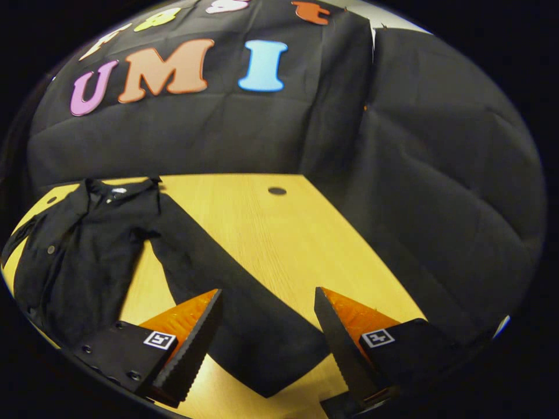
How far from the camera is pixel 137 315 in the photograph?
153 mm

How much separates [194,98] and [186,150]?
0.258 m

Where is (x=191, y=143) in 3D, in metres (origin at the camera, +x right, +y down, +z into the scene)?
(-0.356, -0.322, 0.698)

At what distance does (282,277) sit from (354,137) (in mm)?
938

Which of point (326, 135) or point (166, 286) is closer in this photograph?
point (166, 286)

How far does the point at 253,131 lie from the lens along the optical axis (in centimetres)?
74.7

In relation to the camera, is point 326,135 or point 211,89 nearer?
point 211,89

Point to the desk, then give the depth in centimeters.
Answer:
[304,244], 37.2 centimeters

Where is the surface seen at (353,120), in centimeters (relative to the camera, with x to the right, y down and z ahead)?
(38.7, -53.4, 85.2)

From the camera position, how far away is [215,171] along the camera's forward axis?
0.798 meters

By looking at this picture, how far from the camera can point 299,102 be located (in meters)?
0.718

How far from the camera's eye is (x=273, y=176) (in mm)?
724

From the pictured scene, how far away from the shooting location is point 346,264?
1.100 ft

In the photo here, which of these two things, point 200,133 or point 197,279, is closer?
point 197,279

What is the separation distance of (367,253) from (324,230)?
0.116 m

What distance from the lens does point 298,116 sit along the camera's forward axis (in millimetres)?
755

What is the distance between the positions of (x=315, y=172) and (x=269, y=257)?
731 mm

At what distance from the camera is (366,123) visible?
33.71 inches
